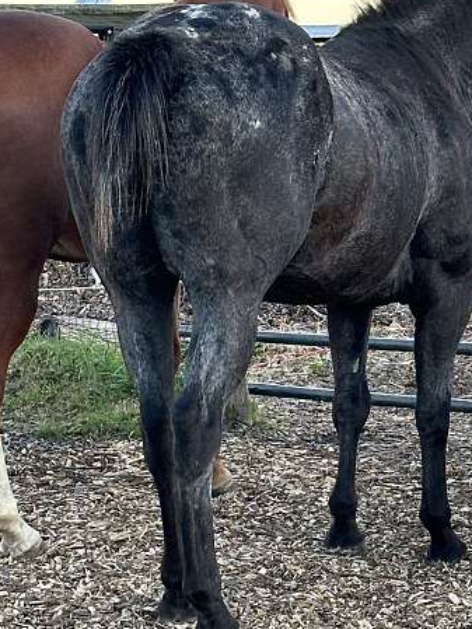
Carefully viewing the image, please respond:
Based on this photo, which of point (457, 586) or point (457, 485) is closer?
point (457, 586)

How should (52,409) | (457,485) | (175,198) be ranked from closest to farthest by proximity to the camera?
(175,198), (457,485), (52,409)

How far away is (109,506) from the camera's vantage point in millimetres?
4594

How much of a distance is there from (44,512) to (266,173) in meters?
1.95

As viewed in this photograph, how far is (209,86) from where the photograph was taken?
3011 millimetres

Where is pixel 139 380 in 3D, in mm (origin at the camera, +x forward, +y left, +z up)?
(3284, 249, -170)

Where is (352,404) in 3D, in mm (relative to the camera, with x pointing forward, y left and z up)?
(4173, -384, -296)

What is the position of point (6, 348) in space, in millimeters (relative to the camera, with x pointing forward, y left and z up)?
(3953, 712, -104)

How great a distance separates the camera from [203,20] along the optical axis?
3.14 meters

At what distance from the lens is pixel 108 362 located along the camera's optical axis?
6063 millimetres

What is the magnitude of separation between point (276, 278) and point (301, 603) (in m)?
0.98

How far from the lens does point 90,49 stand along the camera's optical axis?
413 centimetres

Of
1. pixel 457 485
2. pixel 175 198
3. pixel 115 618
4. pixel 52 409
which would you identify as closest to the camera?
pixel 175 198

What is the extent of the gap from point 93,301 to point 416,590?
15.1 ft

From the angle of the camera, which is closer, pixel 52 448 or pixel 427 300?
pixel 427 300

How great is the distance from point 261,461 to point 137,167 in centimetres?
244

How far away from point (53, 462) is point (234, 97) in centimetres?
246

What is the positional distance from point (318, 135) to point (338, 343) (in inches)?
44.0

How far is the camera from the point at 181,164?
9.79ft

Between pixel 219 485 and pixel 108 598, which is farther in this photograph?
pixel 219 485

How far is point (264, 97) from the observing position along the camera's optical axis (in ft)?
10.1

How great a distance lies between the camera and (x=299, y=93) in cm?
315

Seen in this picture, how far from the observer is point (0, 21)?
4.08 metres
